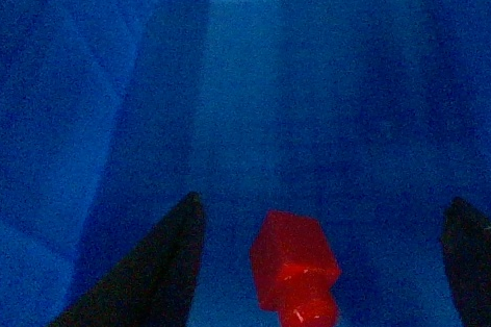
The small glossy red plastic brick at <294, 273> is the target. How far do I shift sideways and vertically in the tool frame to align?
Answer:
left 0.4 cm and down 11.3 cm
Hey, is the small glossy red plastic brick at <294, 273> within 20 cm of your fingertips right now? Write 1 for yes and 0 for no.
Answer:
1
